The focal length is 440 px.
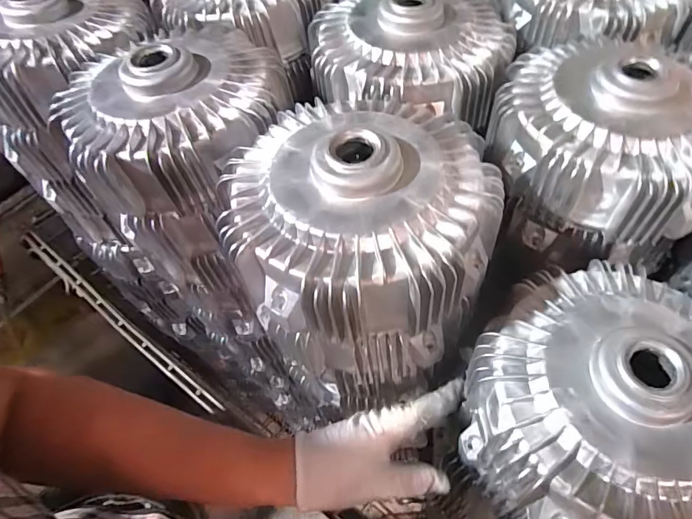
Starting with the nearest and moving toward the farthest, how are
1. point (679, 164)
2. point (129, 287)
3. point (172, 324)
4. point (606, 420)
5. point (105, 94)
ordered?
point (606, 420), point (679, 164), point (105, 94), point (129, 287), point (172, 324)

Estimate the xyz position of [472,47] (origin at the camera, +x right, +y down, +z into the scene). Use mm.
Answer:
(113, -189, 383)

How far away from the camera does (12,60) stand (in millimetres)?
425

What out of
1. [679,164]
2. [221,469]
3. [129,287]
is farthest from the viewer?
[129,287]

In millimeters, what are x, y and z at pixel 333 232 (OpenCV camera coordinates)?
(-7, -17, 270)

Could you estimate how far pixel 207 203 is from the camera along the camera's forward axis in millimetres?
383

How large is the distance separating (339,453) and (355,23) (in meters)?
0.38

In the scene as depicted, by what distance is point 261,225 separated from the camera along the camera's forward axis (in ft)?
0.94

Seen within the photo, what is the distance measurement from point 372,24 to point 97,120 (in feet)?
0.81

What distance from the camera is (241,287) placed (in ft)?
1.60

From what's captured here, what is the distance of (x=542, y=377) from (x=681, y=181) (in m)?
0.17

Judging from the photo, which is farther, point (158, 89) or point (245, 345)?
point (245, 345)

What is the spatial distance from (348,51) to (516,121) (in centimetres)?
16.2

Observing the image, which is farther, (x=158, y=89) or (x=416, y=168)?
(x=158, y=89)

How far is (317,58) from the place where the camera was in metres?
0.40

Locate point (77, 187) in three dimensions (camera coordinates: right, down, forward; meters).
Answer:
(-0.300, -0.081, 0.519)

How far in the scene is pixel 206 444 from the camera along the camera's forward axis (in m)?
0.34

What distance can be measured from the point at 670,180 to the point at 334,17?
326 millimetres

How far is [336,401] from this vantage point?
46.2 cm

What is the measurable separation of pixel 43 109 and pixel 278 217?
326mm

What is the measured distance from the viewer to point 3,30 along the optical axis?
0.44 m

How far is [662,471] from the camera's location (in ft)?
0.76

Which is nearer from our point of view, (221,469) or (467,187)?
(467,187)
